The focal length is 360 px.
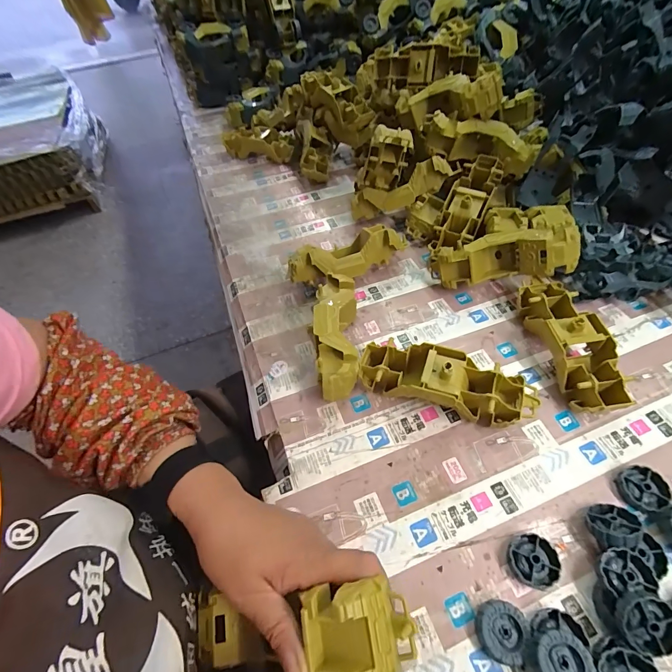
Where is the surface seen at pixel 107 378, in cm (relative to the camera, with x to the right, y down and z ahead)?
(-20.1, 3.8, 31.9)

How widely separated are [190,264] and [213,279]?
0.21 m

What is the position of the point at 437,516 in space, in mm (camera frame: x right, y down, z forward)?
(93, 167, 336)

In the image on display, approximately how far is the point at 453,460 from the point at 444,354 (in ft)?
0.35

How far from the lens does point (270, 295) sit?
533mm

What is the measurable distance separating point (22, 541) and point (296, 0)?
1281 mm

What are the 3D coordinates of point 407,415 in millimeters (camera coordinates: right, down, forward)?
(78, 87, 396)

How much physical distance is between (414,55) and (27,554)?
753mm

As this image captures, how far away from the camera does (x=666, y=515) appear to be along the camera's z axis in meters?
0.31

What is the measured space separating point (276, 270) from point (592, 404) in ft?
1.44

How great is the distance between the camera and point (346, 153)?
2.643 ft

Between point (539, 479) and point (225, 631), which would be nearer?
point (225, 631)

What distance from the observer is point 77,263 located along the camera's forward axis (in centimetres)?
186.2

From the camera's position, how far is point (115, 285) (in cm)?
172.2

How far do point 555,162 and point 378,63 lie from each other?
1.083 ft

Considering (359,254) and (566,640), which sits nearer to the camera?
(566,640)

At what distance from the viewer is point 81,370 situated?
32.1 centimetres

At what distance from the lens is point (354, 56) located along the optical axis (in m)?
0.93

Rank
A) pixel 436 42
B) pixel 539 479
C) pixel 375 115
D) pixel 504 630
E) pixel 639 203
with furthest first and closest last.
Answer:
pixel 375 115, pixel 436 42, pixel 639 203, pixel 539 479, pixel 504 630

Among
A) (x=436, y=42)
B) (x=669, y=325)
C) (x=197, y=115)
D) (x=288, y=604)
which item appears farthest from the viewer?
(x=197, y=115)

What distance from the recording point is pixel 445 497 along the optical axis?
1.131 ft

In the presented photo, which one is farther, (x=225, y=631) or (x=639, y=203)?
(x=639, y=203)

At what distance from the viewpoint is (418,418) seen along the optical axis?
1.290 feet
